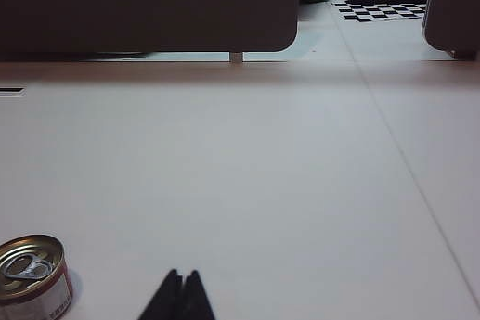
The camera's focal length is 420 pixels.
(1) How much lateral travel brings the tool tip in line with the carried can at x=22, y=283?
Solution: I'd say 0.120 meters left.
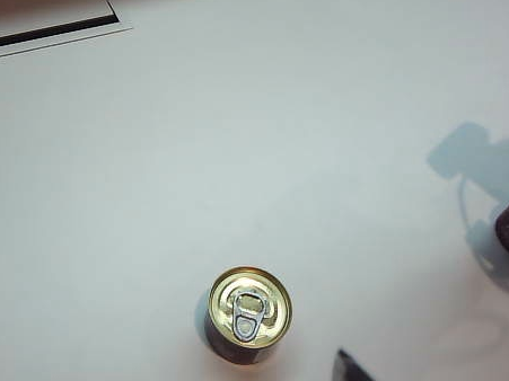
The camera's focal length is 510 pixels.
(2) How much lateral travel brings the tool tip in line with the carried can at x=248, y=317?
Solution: I'd say 0.047 meters right.
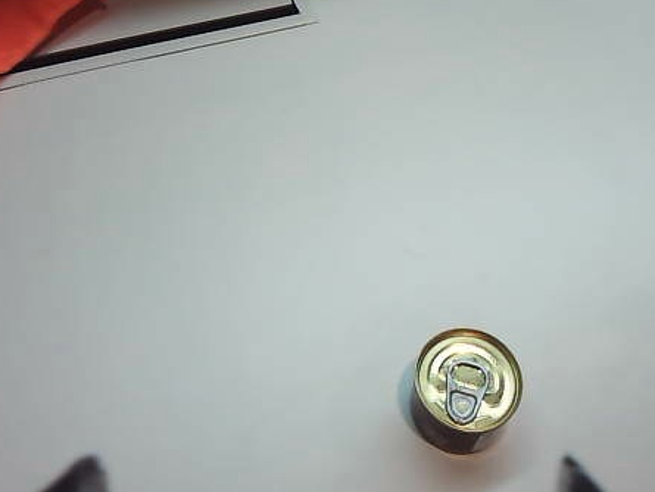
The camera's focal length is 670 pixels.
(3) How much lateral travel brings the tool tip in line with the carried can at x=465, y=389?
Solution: I'd say 0.044 meters right.
